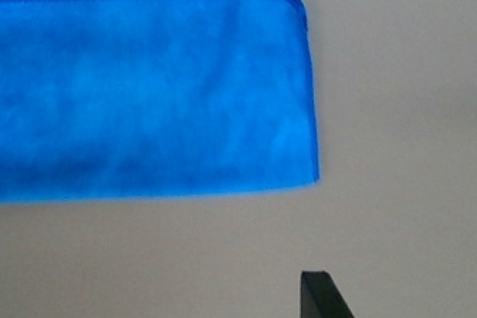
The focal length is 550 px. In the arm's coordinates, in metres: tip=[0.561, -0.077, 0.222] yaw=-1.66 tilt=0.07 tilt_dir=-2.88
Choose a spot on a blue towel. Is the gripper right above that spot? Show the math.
Blue towel: pixel (151, 88)
Spot straight below the gripper: (148, 113)
Gap right in the image ≈ 0.001 m
Gap up in the image ≈ 0.017 m
Image right, in the arm's axes = (cos(yaw), sin(yaw)) = (cos(-1.66), sin(-1.66)) = (-0.089, -0.996)
Image up, in the arm's axes = (-sin(yaw), cos(yaw)) = (0.996, -0.089)
Move = gap right × image right + gap up × image up = 0.001 × (-0.089, -0.996) + 0.017 × (0.996, -0.089) = (0.017, -0.003) m
New position = tip + move = (0.561, -0.077) + (0.017, -0.003) = (0.578, -0.080) m
Length of the move = √(0.017² + (-0.003)²) = 0.017 m
Lined up (within 0.02 m)? 0.017 < 0.02, so yes
